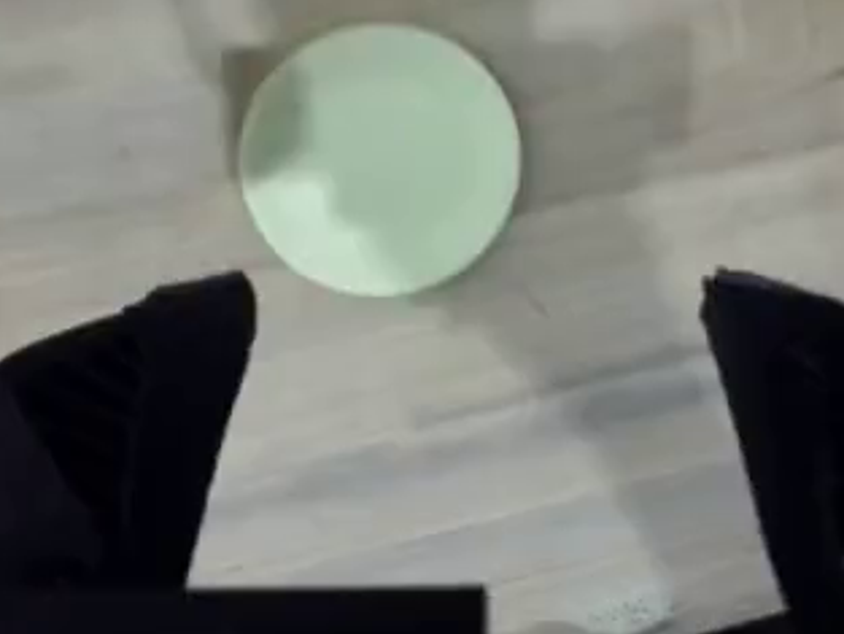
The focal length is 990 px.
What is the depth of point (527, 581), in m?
0.478
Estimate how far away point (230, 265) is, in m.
0.413
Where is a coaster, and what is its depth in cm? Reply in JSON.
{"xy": [378, 147], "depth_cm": 40.5}
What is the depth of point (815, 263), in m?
0.460
